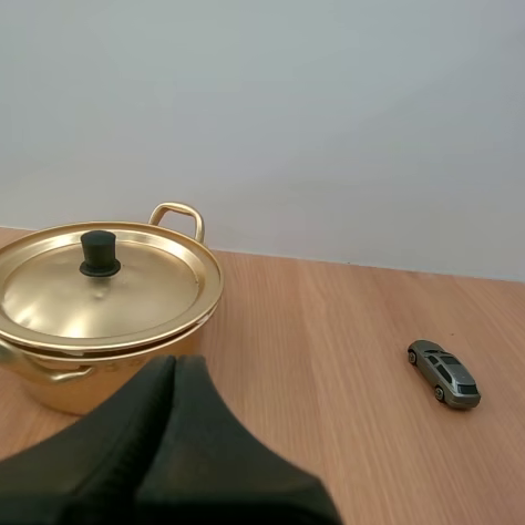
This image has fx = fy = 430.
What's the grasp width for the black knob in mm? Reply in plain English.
The width of the black knob is 20 mm.
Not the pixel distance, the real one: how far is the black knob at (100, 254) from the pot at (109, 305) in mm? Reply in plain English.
The segment joining the black knob and the pot has a length of 37 mm.
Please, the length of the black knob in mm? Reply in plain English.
Measured along its longest side, the black knob is about 31 mm.
